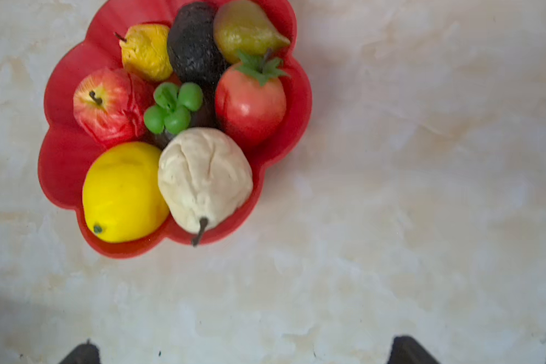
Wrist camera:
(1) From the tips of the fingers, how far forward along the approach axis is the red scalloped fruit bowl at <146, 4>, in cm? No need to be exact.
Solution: That'd be 32 cm.
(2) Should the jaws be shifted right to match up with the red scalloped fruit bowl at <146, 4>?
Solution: No.
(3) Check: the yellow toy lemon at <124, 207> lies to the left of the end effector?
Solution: Yes.
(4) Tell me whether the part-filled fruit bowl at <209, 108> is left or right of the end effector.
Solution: left
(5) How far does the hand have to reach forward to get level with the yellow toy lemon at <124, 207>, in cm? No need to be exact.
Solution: 16 cm forward.
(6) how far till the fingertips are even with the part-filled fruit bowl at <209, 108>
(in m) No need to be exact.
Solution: 0.23 m along the approach axis.
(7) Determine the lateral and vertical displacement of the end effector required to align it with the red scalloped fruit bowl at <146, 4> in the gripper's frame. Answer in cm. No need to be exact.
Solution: The gripper should go 10 cm left and 5 cm up.
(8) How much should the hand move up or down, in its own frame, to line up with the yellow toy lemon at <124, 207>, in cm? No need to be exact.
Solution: The up/down offset of the yellow toy lemon at <124, 207> from the tool axis, in gripper coordinates, is 6 cm down.
